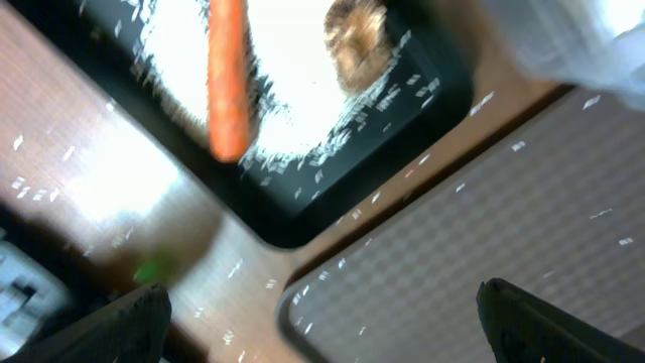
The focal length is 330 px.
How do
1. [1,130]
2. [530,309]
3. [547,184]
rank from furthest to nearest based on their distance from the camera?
1. [547,184]
2. [1,130]
3. [530,309]

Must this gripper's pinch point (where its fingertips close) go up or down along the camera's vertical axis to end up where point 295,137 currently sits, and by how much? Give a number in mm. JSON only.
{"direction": "up", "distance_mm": 68}

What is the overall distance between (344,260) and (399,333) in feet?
0.339

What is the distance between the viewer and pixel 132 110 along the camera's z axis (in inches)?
8.30

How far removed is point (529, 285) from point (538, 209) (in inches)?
3.24

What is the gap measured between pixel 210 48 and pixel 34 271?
0.216 meters

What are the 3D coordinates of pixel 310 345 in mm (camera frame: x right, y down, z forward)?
(-14, 159, 319)

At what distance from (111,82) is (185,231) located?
126 millimetres

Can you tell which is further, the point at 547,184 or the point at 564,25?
the point at 547,184

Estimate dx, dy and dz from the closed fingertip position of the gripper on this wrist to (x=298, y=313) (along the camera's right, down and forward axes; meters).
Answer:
(-0.024, 0.089, 0.212)

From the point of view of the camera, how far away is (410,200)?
0.921 feet

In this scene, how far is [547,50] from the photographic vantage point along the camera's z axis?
0.234 meters

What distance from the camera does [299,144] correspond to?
25.5 cm

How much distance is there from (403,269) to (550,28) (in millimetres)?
218

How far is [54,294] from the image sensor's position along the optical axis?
253mm

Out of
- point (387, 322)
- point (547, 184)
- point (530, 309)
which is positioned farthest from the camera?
point (387, 322)

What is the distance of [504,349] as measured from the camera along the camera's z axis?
8.4 centimetres

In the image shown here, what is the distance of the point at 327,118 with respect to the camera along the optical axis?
0.819ft

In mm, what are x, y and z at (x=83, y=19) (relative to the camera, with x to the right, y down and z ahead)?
(-162, -109, 217)

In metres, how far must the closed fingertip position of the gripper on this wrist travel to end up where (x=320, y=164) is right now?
0.173

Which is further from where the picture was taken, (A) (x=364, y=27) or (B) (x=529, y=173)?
(B) (x=529, y=173)

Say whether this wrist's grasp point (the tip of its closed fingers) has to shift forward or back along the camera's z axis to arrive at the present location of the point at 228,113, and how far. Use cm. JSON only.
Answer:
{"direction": "forward", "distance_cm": 12.2}

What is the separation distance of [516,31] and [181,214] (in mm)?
293

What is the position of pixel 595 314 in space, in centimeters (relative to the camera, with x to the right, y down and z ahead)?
(28.1, 13.7, 33.7)

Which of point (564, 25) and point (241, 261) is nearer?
point (564, 25)

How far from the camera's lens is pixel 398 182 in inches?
10.78

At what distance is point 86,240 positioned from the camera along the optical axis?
0.271 m
